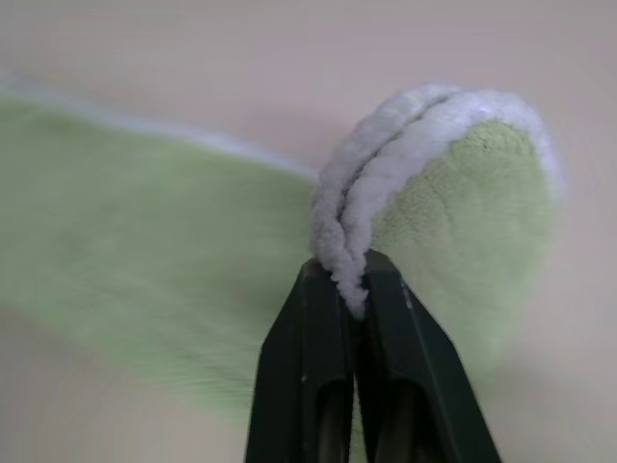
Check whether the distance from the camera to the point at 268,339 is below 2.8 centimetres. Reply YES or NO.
NO
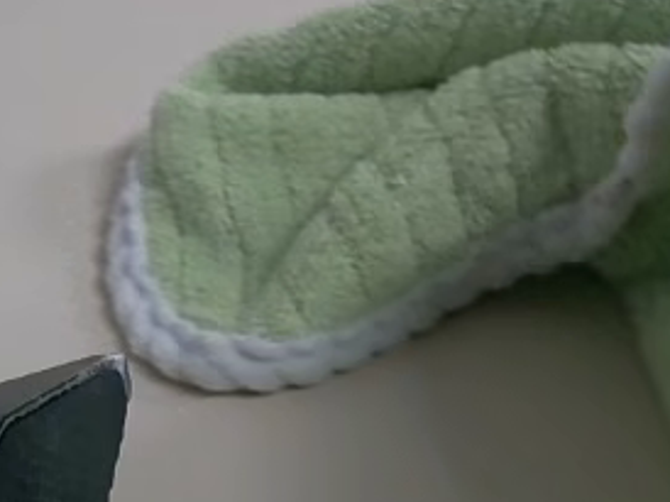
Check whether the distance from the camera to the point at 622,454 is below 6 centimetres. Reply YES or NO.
NO
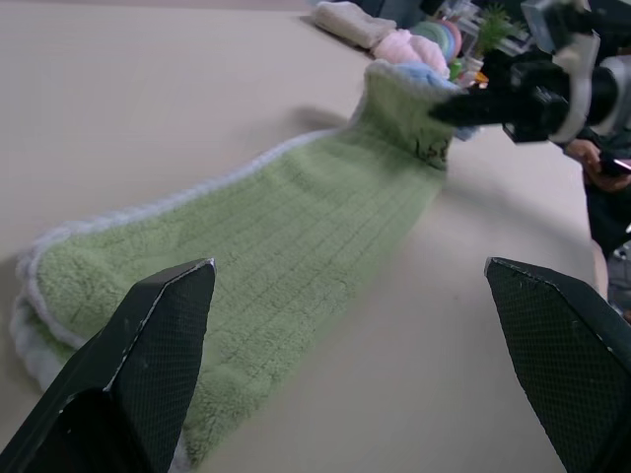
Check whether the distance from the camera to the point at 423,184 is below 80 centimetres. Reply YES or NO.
YES
